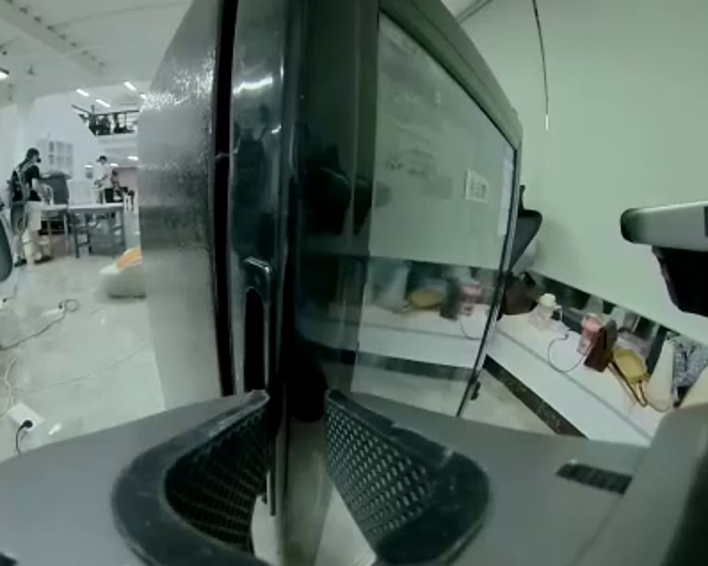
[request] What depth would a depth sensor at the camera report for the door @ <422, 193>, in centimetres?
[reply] Relative to the camera, the door @ <422, 193> sits at a depth of 13.4 cm.
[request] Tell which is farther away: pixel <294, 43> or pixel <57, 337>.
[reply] Looking at pixel <294, 43> and pixel <57, 337>, the one further back is pixel <57, 337>.
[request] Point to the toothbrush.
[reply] This image doesn't seem to have a toothbrush in it.
